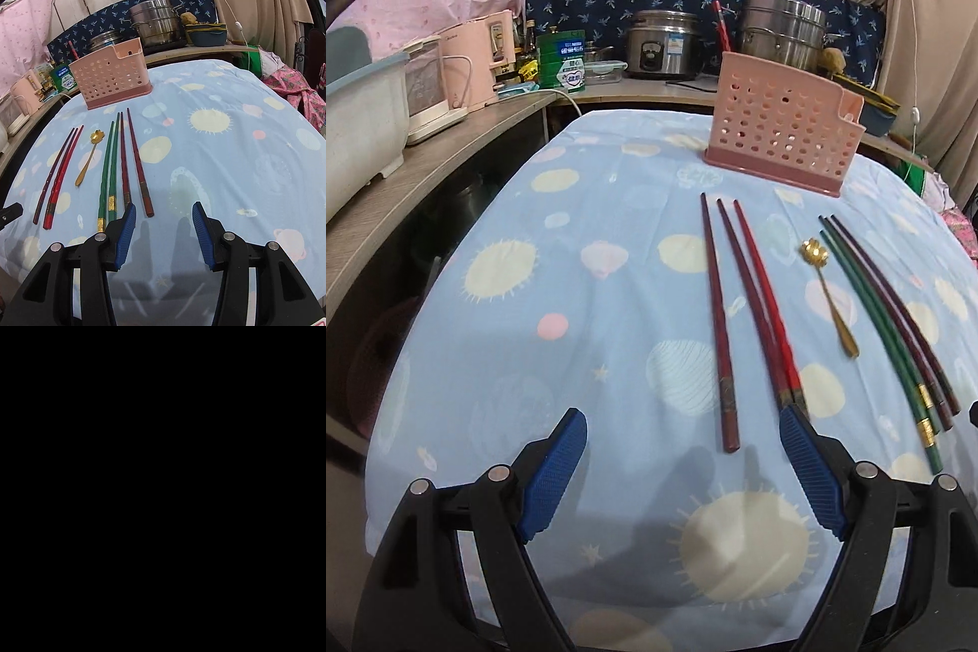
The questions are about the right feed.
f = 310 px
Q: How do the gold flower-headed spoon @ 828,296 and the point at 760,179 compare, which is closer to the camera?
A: That would be the gold flower-headed spoon @ 828,296.
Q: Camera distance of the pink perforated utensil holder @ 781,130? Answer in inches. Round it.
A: 11 inches or so.
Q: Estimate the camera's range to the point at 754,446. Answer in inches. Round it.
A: The depth is 6 inches.
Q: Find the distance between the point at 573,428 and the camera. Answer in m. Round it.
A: Depth: 0.11 meters.
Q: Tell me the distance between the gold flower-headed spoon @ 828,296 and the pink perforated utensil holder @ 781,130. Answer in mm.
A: Estimated: 211 millimeters.
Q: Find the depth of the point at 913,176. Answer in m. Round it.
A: Roughly 0.66 meters from the viewpoint.
